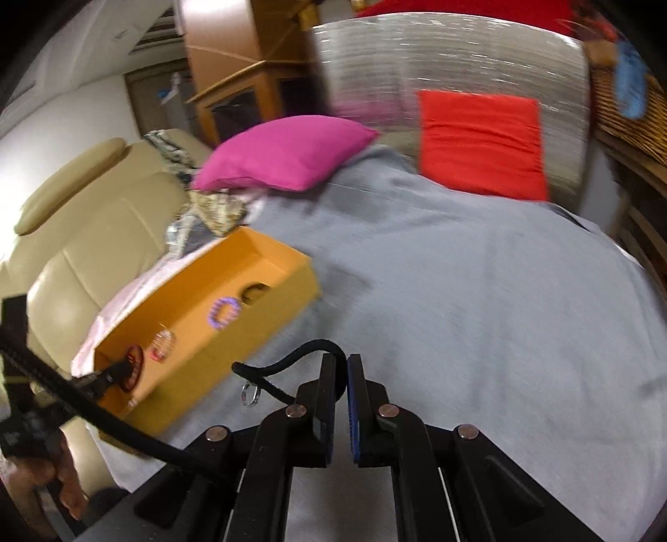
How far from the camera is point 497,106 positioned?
0.517 meters

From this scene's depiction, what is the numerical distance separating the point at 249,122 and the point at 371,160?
33.13 inches

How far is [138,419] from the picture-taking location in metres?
0.207

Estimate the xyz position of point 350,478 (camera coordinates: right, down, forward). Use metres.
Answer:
(0.011, 0.160, 0.181)

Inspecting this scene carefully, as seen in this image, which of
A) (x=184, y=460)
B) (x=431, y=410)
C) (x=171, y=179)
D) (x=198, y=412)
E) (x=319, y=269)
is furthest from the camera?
(x=171, y=179)

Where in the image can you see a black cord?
(288, 361)

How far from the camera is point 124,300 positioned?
487mm

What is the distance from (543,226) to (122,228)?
1.046m

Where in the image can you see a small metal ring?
(249, 394)

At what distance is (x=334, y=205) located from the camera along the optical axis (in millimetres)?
532

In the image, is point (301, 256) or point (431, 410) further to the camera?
point (301, 256)

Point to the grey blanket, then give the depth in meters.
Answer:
(480, 292), 0.303 meters

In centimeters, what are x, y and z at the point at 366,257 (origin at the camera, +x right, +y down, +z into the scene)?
(4.5, -5.6, 40.1)

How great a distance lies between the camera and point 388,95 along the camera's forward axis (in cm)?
70.1

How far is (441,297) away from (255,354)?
0.242 metres

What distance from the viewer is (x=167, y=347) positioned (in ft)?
1.083

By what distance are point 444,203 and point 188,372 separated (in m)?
0.537

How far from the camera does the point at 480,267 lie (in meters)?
0.339

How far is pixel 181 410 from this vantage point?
0.251m

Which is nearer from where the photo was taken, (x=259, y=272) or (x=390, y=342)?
(x=390, y=342)
